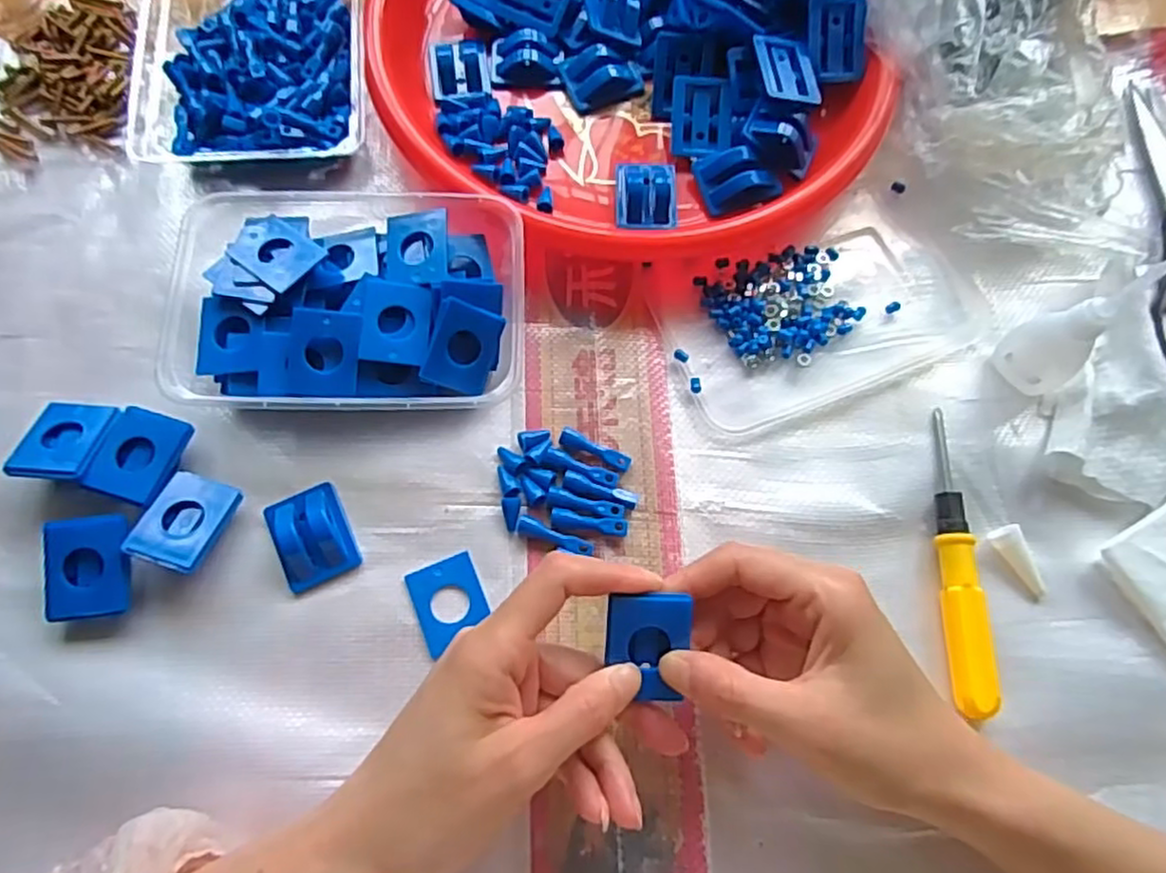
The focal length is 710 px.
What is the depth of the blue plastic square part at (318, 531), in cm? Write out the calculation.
Edge pixels: (294, 495), (329, 581)
Actual span parallel to the image plane ≈ 4.4 cm
Apparent span = √((329 - 294)² + (581 - 495)²) = 93 px
Distance = focal length · actual span / apparent span = 710 · 4.4 / 93 = 33.6 cm
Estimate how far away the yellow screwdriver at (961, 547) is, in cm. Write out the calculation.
Edge pixels: (936, 409), (981, 723)
Actual span parallel to the image plane ≈ 15.1 cm
Apparent span = √((981 - 936)² + (723 - 409)²) = 317 px
Distance = focal length · actual span / apparent span = 710 · 15.1 / 317 = 33.8 cm
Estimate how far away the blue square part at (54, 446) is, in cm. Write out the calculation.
Edge pixels: (4, 472), (117, 408)
Actual span parallel to the image plane ≈ 6.1 cm
Apparent span = √((117 - 4)² + (472 - 408)²) = 130 px
Distance = focal length · actual span / apparent span = 710 · 6.1 / 130 = 33.3 cm
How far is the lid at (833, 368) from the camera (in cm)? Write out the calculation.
Edge pixels: (682, 386), (970, 280)
Actual span parallel to the image plane ≈ 16.4 cm
Apparent span = √((970 - 682)² + (386 - 280)²) = 307 px
Distance = focal length · actual span / apparent span = 710 · 16.4 / 307 = 37.9 cm
